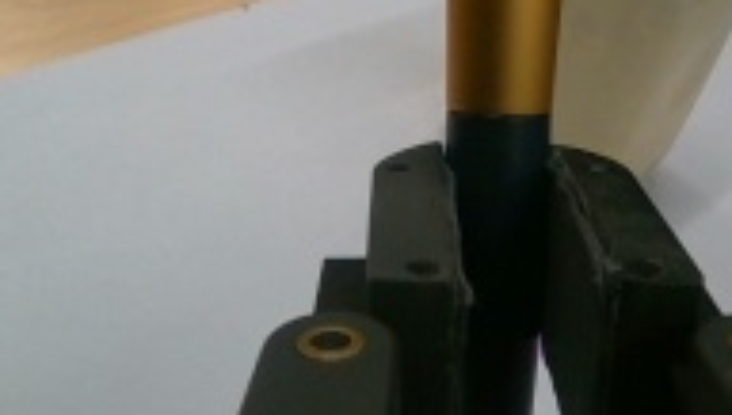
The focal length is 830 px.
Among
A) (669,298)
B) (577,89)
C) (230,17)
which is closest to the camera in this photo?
(669,298)

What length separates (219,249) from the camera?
29.0cm

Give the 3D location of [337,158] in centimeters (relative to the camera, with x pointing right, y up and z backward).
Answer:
(-1.1, 2.0, -34.0)

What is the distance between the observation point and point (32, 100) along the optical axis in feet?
1.106

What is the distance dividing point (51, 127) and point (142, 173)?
0.044 metres

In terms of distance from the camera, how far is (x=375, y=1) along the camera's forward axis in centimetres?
45.3

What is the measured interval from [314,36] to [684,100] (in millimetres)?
180

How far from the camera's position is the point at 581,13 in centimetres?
28.8

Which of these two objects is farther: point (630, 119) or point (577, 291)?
point (630, 119)

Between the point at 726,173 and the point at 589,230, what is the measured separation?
0.329m

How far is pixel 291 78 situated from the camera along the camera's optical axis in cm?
38.1

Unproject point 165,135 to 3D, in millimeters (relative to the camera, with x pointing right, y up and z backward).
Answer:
(-79, 29, -334)

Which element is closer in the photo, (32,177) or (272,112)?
(32,177)

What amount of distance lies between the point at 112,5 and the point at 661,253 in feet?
1.354

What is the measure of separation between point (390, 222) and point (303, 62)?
313 millimetres

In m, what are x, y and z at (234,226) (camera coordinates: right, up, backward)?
(-0.047, -0.007, -0.300)

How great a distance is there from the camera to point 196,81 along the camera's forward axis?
365 mm

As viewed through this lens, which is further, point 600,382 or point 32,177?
point 32,177

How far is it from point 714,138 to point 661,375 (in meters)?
0.360

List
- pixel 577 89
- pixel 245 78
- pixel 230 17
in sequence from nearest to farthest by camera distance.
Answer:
pixel 577 89, pixel 245 78, pixel 230 17

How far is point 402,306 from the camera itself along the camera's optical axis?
0.078m

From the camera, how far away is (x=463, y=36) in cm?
9.5

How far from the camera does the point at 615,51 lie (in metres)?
0.286
